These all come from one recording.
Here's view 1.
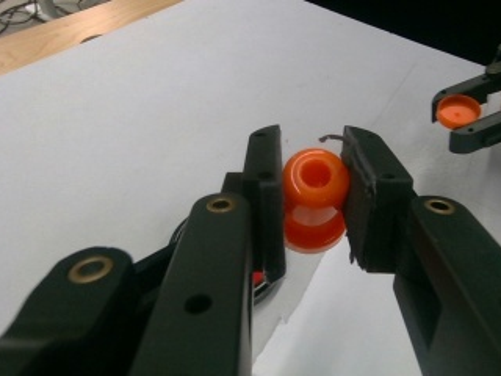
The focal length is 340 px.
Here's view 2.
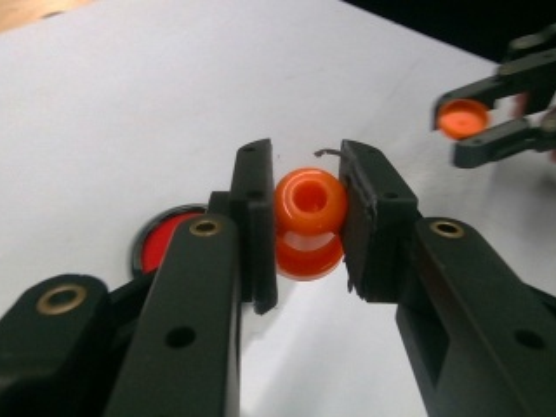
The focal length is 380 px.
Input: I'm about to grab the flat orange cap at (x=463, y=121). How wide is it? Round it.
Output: 3 centimeters
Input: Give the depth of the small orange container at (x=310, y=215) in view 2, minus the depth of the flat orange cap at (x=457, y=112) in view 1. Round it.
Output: -13 centimeters
